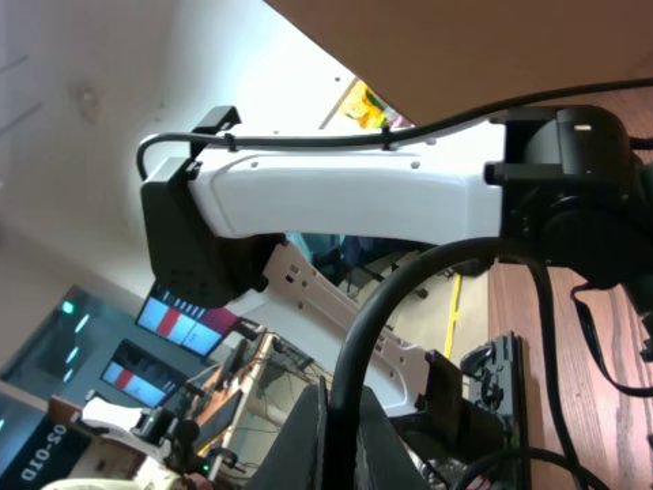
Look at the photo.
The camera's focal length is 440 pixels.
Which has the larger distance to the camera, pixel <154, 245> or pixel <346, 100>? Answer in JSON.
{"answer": "pixel <346, 100>"}
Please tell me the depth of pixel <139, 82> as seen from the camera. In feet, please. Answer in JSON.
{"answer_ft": 9.1}
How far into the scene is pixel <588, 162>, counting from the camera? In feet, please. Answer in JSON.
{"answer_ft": 0.6}
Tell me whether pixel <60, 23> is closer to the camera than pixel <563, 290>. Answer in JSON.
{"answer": false}
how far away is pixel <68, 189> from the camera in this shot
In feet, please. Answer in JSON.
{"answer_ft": 11.1}
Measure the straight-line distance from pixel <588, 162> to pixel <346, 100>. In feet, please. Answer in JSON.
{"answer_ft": 7.7}
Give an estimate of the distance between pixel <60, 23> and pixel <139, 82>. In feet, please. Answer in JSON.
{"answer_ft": 1.8}
